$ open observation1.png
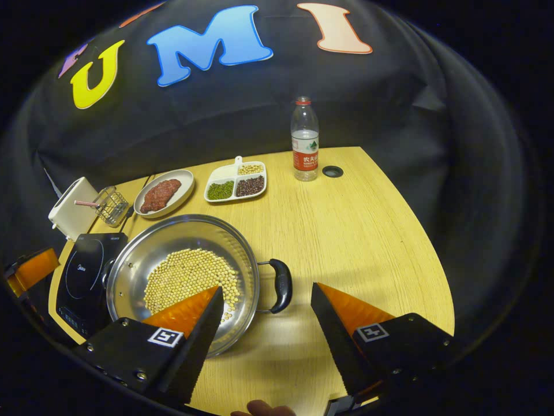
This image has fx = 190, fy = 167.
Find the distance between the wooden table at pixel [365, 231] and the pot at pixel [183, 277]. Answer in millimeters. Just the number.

339

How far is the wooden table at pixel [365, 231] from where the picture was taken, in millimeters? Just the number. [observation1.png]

310

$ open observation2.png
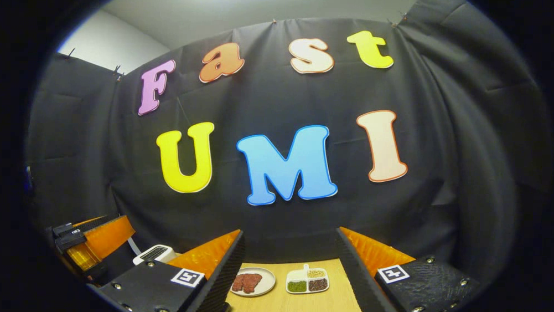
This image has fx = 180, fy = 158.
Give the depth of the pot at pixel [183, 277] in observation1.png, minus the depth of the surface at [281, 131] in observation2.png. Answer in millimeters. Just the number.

-401

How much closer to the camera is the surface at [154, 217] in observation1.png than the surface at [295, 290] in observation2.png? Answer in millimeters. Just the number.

82

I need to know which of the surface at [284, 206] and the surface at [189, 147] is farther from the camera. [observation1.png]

surface at [189, 147]

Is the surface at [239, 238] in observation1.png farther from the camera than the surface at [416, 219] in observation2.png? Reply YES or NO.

NO

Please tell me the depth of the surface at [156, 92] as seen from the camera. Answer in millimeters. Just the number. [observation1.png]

357

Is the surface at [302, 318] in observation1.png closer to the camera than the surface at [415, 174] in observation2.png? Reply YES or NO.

YES

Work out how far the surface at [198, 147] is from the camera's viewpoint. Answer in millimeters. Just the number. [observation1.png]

545

